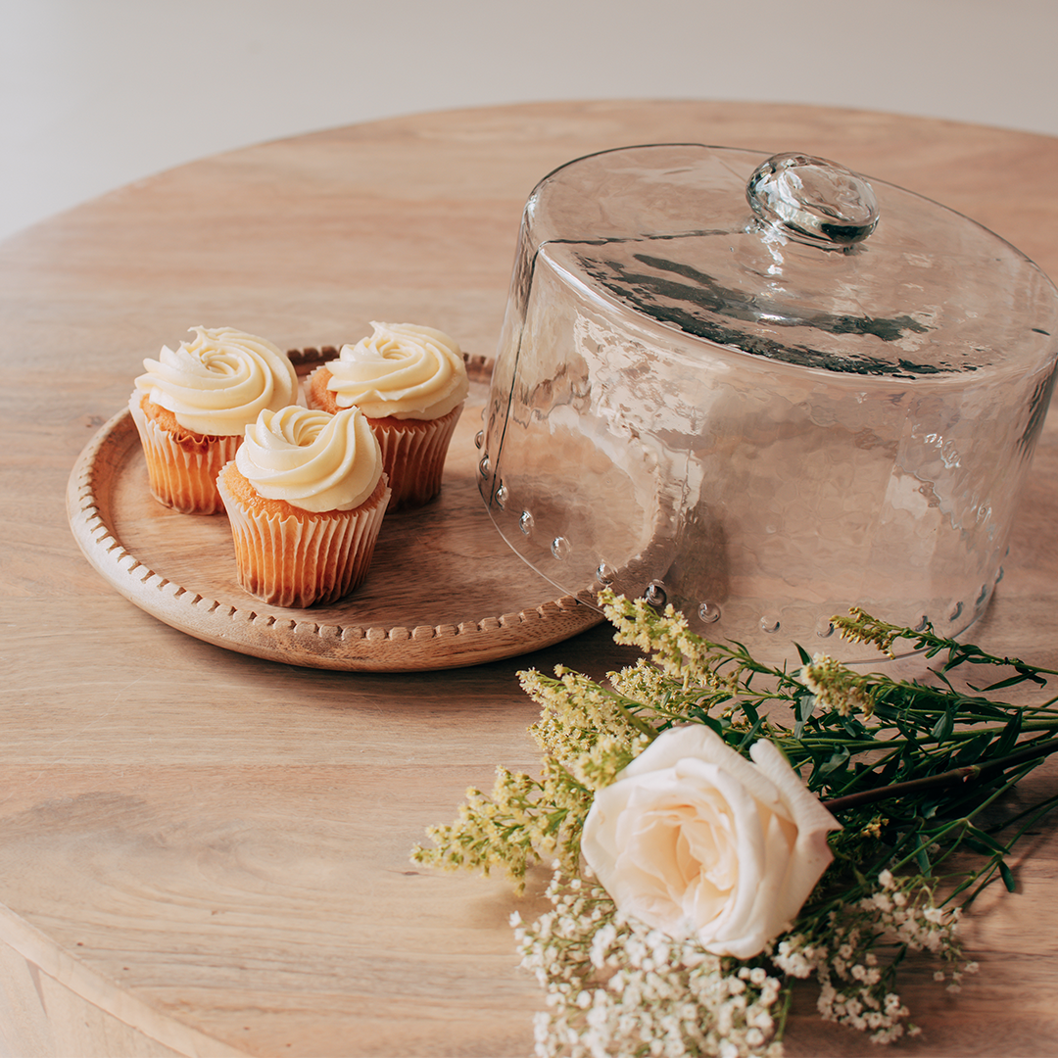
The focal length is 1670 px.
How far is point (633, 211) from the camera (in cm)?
72.4
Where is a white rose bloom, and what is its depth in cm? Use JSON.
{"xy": [708, 841], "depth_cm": 53.4}
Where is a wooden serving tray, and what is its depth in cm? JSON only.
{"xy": [362, 631], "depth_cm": 67.5}
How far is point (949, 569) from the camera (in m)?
0.69
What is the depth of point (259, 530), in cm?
68.3
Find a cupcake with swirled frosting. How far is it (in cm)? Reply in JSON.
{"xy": [304, 504], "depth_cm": 68.5}
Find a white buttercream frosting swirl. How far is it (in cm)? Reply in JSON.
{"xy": [220, 380], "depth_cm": 72.8}
